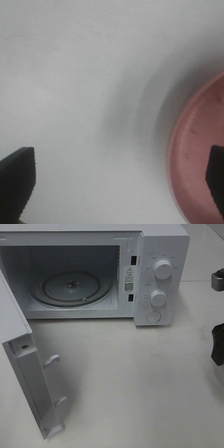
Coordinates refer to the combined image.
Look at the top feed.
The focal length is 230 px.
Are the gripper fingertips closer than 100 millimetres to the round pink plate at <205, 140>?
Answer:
No.
